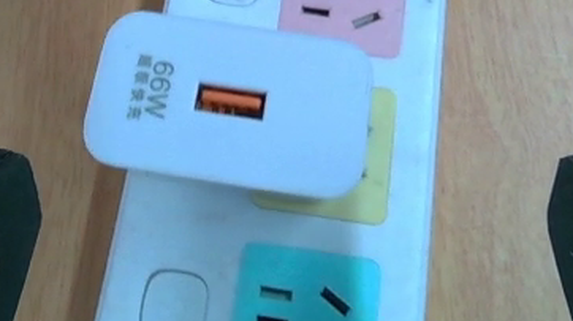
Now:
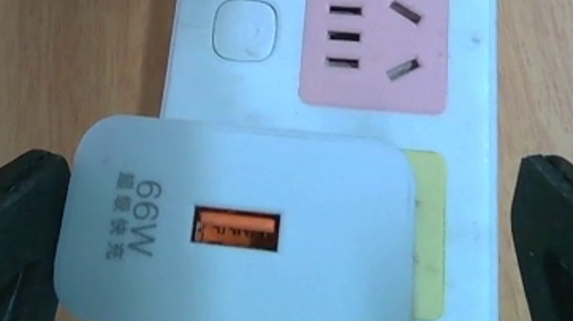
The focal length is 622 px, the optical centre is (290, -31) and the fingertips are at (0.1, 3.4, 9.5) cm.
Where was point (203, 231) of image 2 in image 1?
[203, 104]
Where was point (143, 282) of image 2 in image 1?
[154, 135]
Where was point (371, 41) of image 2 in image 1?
out of view
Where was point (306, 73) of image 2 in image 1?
[284, 17]
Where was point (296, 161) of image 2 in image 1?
[282, 54]
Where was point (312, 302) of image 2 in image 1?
[286, 158]
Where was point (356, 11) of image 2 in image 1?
out of view
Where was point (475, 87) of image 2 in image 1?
[425, 38]
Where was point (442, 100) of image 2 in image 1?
[397, 47]
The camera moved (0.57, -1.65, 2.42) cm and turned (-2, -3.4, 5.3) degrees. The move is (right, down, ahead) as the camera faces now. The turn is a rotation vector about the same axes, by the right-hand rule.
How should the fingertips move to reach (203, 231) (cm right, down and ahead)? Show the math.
Match in image 1: (203, 104)
Lens distortion: small
With the camera's turn undone = (203, 104) rotated by (2, 3.4, -5.3) degrees = (252, 86)
Disparity in y = 86 - 231 = -145 px
Pixels from centre = 86 - (-31) = 117 px
Depth = (focal length * move down - pixels from centre * move ahead) / disparity = (622 * (-1.65) - 117 * 2.42) / (-145) = (-1026.3 - 283.14) / (-145) = -1309.44 / (-145) = 9.0 cm
Right of the camera = (x - centre x) * depth / focal length = (203 - 290) * 9.0 / 622 = -1.3 cm
Down from the camera = (y - centre y) * depth / focal length = (231 - (-31)) * 9.0 / 622 = 3.8 cm
From the fingertips = (right, down, depth) - fingertips = (-1.3, 3.8, 9.0) - (0.1, 3.4, 9.5) = (-1.4, 0.4, -0.5) cm
Between the fingers? yes
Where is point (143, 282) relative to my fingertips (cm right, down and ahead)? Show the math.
Match in image 1: (154, 135)
Lens distortion: small
With the camera's turn undone = (154, 135) rotated by (2, 3.4, -5.3) degrees = (208, 120)
Disparity in y = 120 - 282 = -162 px
Pixels from centre = 120 - (-31) = 151 px
Depth = (focal length * move down - pixels from centre * move ahead) / disparity = (622 * (-1.65) - 151 * 2.42) / (-162) = (-1026.3 - 365.42) / (-162) = -1391.72 / (-162) = 8.6 cm
Right of the camera = (x - centre x) * depth / focal length = (143 - 290) * 8.6 / 622 = -2.0 cm
Down from the camera = (y - centre y) * depth / focal length = (282 - (-31)) * 8.6 / 622 = 4.3 cm
From the fingertips = (right, down, depth) - fingertips = (-2.0, 4.3, 8.6) - (0.1, 3.4, 9.5) = (-2.1, 0.9, -0.9) cm
Between the fingers? maybe
